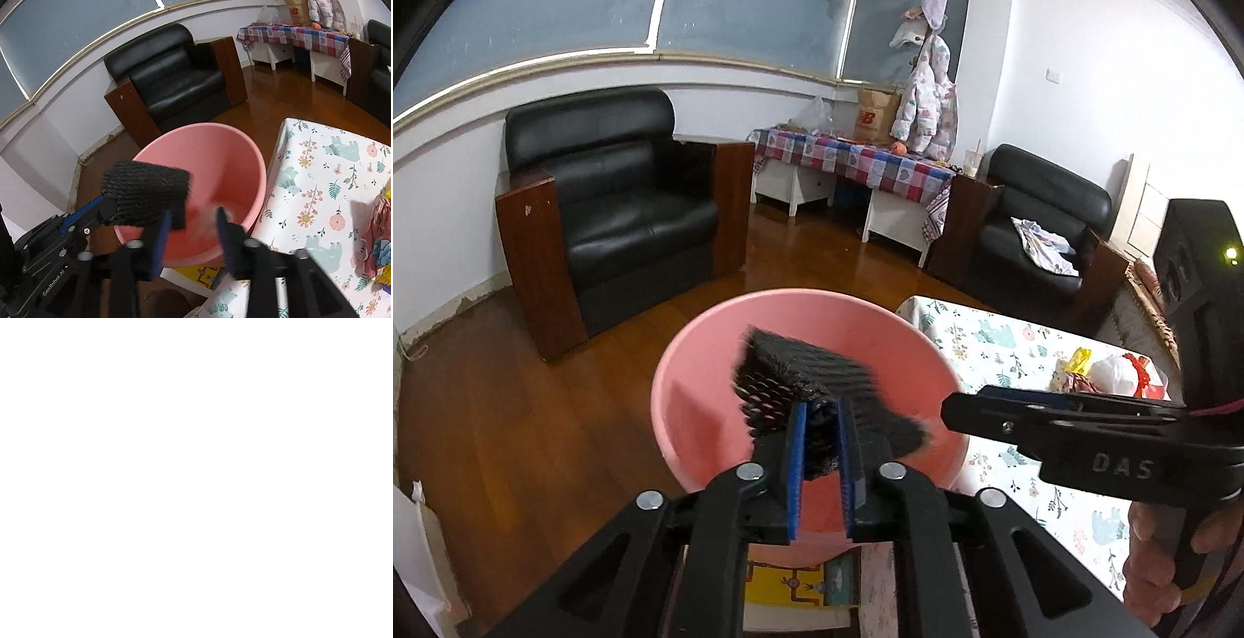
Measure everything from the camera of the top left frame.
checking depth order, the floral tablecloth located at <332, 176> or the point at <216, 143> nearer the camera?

The floral tablecloth located at <332, 176>

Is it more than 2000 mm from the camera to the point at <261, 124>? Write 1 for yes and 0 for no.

0

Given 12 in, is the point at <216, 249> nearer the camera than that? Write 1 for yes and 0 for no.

1

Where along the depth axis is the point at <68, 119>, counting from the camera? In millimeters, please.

Roughly 1362 mm

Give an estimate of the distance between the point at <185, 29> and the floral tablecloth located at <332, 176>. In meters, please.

Roughly 1.627 m

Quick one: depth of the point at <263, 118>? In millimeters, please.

Roughly 1064 mm

